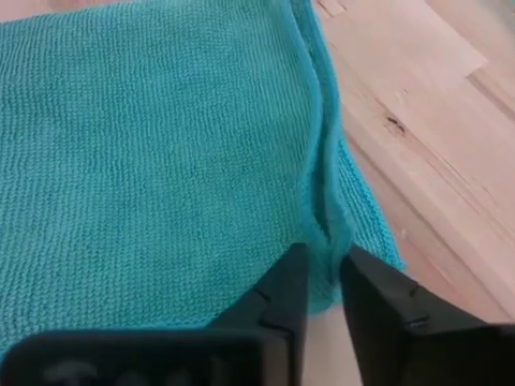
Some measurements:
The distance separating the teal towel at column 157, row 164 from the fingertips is 74 millimetres.
